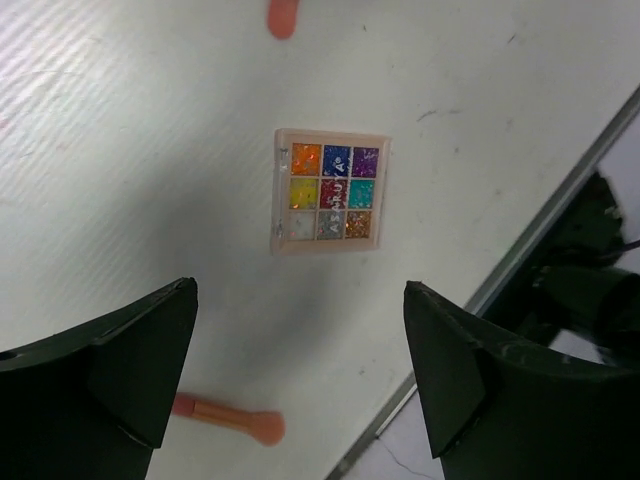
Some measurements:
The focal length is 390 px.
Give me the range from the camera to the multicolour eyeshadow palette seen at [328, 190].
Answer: roughly 23.5 cm
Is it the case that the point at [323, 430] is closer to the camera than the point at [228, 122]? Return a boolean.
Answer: false
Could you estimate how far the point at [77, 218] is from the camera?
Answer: roughly 18.6 cm
